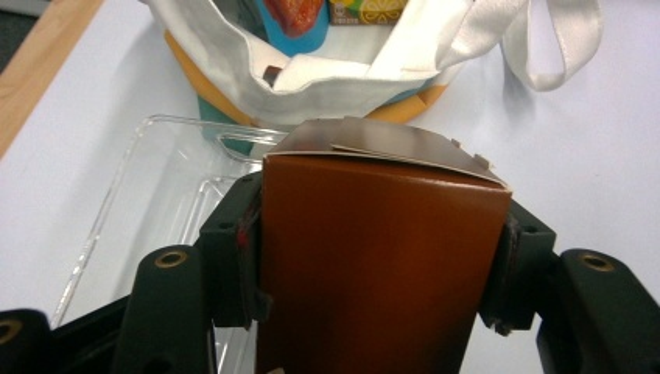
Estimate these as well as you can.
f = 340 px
### nearer the camera? the white tote bag at (234, 63) or point (186, 59)
The white tote bag at (234, 63).

### nearer the camera? point (629, 64) or point (516, 279)
Point (516, 279).

### nearer the camera? point (279, 360) or point (24, 27)
Point (279, 360).

### Estimate how far from the lens the brown box at (374, 264) is. I need it in centimeters.
7.7 centimetres.

### Estimate the distance from the camera to point (308, 348). I need it in centimeters.
8.5 centimetres.

### In this picture, how far from the camera is point (480, 214)? I need it in centimeters.
7.3 centimetres.

### What's the 3D distance the white tote bag at (234, 63) to the brown box at (374, 264)? I need it in centimeters.
13.4 centimetres.

